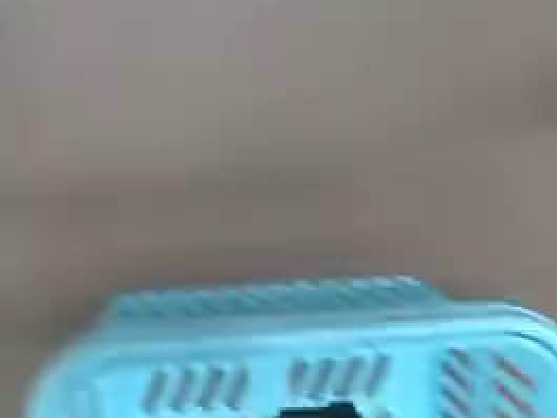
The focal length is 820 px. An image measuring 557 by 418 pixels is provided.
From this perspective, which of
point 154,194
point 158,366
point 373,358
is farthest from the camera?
point 373,358

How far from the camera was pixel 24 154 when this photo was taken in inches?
22.57

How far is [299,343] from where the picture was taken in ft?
1.48

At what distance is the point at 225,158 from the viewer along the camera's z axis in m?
0.60

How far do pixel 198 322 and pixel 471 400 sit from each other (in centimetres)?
21.1

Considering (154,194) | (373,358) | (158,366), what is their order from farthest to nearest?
1. (373,358)
2. (154,194)
3. (158,366)

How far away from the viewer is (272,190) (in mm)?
614

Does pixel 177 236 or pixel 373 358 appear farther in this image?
pixel 373 358

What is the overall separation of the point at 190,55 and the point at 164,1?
43mm

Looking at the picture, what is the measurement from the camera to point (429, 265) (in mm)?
651

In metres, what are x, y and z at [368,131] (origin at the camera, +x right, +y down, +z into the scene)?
(0.065, -0.058, 0.617)

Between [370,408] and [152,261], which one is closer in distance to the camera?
[152,261]

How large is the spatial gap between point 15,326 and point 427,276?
0.32m

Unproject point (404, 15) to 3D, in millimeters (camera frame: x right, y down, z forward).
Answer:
(90, -141, 601)

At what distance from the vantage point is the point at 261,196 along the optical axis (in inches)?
24.17

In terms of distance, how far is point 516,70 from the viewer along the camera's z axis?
2.055ft

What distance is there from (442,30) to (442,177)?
0.360ft

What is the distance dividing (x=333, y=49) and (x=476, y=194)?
15.8 centimetres

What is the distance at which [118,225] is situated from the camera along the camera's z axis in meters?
0.60

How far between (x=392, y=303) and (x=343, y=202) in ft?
0.29

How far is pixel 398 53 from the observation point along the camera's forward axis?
1.992 feet

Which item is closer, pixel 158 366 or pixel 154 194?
pixel 158 366

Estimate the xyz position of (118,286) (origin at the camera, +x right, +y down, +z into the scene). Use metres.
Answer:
(-0.122, 0.059, 0.610)
